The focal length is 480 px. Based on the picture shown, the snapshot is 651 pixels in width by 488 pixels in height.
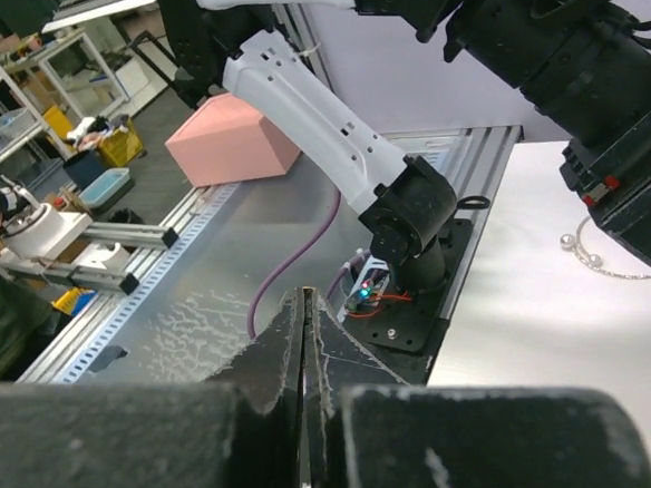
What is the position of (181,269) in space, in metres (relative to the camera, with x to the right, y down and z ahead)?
(-0.231, 0.040, 0.762)

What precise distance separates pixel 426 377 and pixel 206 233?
473mm

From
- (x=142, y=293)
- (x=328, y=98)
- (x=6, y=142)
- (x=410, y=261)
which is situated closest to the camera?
(x=328, y=98)

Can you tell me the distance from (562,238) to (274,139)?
0.470 metres

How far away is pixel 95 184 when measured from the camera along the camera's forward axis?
287.6 centimetres

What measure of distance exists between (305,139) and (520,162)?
0.337 metres

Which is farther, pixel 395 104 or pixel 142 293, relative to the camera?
pixel 395 104

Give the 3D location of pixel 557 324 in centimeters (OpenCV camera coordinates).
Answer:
(22.1, 7.7, 46.5)

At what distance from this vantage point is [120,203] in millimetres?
2743

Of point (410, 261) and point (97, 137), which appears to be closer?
point (410, 261)

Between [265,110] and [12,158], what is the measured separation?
332.4 cm

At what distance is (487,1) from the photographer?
26.3cm

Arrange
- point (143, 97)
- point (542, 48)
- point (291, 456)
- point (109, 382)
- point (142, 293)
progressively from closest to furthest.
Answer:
1. point (291, 456)
2. point (542, 48)
3. point (109, 382)
4. point (142, 293)
5. point (143, 97)

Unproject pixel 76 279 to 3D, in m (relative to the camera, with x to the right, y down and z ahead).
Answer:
(-0.432, 0.061, 0.817)

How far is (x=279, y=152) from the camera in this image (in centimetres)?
81.9

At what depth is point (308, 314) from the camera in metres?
0.117

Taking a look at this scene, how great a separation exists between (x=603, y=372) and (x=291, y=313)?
0.398 m

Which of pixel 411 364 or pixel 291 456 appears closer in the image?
pixel 291 456

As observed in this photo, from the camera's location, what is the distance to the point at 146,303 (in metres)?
0.724

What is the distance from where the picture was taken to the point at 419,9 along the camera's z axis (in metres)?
0.279

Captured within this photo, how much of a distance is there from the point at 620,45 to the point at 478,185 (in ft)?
1.312

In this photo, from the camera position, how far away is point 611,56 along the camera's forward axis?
0.258 metres

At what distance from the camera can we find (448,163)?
2.345ft
